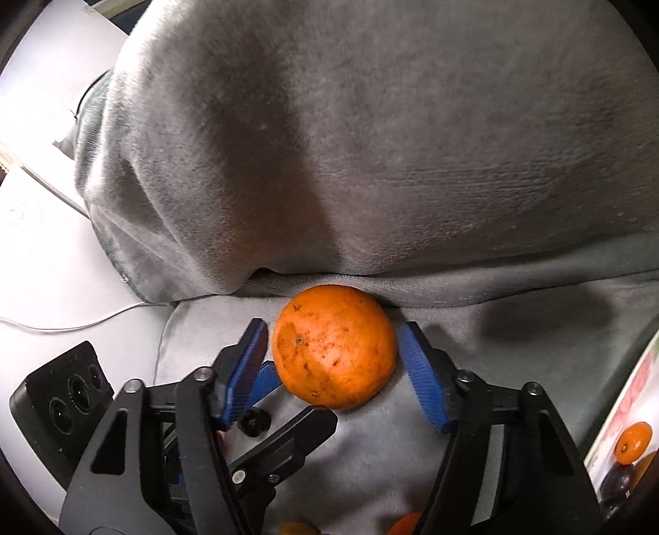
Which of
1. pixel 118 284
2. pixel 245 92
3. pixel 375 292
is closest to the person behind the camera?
pixel 245 92

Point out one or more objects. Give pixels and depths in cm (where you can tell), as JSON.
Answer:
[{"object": "box", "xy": [630, 416]}, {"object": "orange", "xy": [334, 346], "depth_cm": 11.1}, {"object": "blanket", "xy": [371, 144], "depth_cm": 6.8}]

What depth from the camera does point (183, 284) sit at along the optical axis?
0.836ft

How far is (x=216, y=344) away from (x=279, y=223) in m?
0.188

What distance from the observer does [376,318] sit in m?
0.120

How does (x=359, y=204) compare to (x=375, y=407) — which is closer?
(x=359, y=204)

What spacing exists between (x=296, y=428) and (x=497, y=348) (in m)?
0.107

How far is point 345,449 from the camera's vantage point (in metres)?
0.125

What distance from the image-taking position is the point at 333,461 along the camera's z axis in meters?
0.124

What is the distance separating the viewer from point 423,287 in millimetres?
146

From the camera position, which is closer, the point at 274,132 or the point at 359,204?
the point at 274,132

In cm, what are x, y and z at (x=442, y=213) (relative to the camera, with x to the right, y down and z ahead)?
(3.7, -1.6, 7.9)

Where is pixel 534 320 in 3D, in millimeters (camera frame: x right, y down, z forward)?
(110, 33, 102)

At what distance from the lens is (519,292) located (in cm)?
11.3

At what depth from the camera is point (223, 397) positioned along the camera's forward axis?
0.209 ft

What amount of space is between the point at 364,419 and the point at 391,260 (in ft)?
0.317

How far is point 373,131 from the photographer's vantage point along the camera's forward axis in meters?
0.063

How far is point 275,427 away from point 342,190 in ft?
0.563
